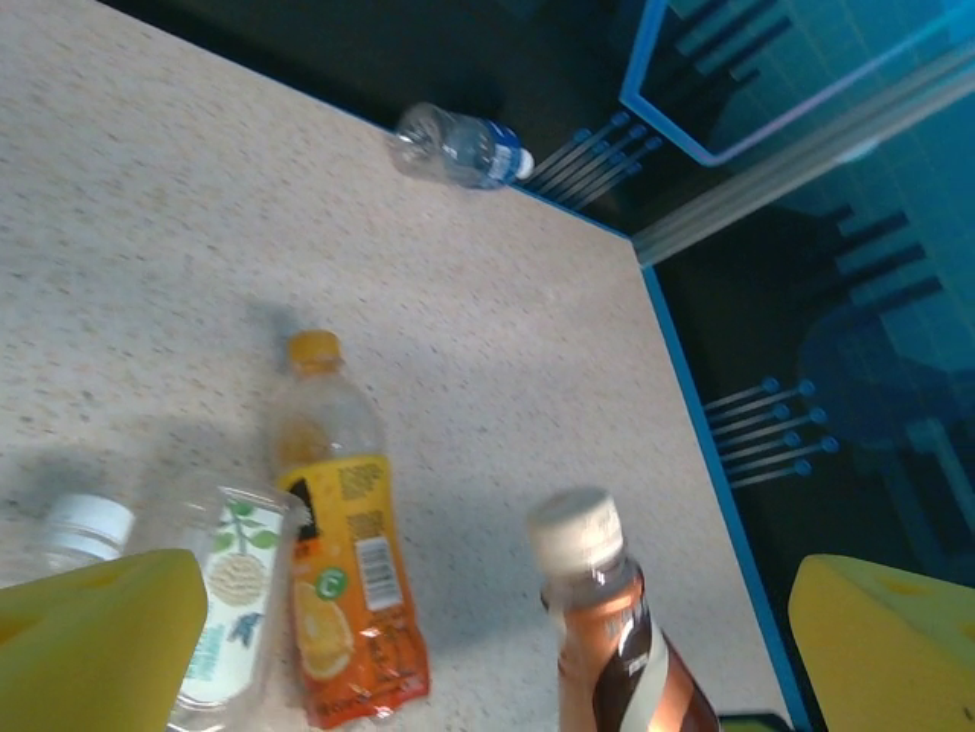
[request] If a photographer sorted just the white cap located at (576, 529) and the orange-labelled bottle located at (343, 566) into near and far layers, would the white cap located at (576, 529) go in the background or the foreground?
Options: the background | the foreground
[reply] the foreground
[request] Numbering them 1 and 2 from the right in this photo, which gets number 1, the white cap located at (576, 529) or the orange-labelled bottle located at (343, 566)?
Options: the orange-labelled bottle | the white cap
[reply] the white cap
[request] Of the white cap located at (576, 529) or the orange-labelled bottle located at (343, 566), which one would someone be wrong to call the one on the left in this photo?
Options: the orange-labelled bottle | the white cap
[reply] the white cap
